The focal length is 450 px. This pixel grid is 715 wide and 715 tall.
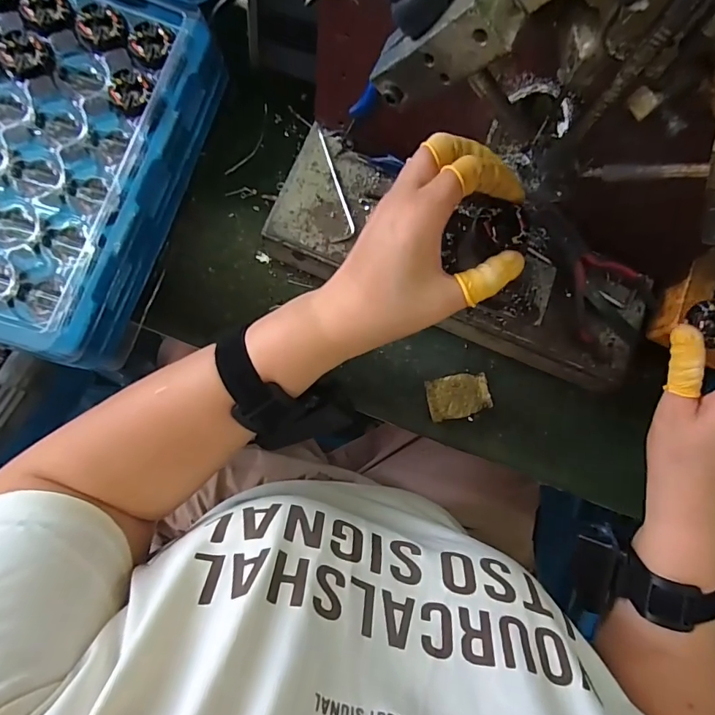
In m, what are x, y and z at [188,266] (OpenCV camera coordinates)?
(-0.136, -0.074, 0.379)

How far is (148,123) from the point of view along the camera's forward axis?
0.33 meters

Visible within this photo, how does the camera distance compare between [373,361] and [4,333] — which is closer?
[4,333]

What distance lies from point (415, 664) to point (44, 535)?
198mm

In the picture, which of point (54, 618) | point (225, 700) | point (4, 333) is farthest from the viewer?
point (4, 333)

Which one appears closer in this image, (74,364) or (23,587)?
(23,587)

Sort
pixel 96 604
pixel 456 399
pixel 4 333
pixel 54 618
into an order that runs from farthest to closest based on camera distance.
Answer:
pixel 456 399 → pixel 4 333 → pixel 96 604 → pixel 54 618

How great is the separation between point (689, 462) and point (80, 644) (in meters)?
0.35

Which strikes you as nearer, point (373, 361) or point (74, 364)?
point (74, 364)

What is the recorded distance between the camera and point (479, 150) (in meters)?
0.26

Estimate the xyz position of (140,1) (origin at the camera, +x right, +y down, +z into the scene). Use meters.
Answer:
(-0.158, -0.261, 0.348)

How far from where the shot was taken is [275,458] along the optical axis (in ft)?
1.73

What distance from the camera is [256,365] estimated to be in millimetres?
265

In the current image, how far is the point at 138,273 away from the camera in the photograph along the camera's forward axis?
34.7 cm

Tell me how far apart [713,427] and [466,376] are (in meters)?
0.17

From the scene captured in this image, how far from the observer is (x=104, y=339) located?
1.087 ft

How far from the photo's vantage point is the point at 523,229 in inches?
10.34

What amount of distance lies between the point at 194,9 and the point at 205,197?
127mm

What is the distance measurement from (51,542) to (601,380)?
0.36 m

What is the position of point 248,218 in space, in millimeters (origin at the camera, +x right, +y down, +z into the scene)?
(-91, -118, 392)

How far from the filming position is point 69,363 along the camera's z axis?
0.32 meters

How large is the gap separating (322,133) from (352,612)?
12.94 inches

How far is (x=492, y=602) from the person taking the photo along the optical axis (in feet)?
0.83
